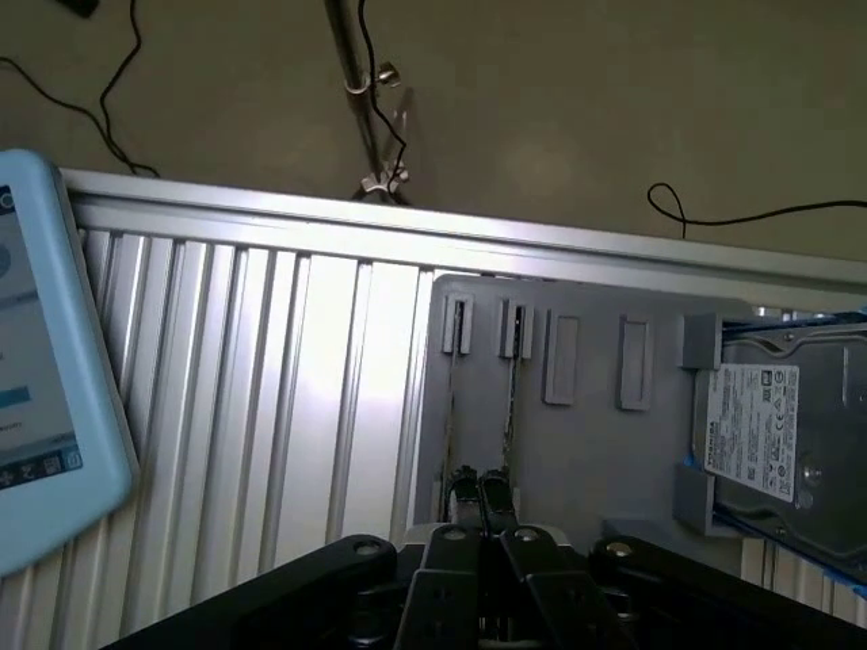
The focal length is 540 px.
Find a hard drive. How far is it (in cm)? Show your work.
Pixel: (780, 412)
Edges: (779, 324), (779, 542)
Apparent span = 542 − 324 = 218 px
Actual span ≈ 10.3 cm
Depth = focal length × actual span / apparent span = 540 × 10.3 / 218 = 25.5 cm
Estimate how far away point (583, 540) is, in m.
0.323
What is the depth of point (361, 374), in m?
0.336
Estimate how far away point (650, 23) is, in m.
1.286
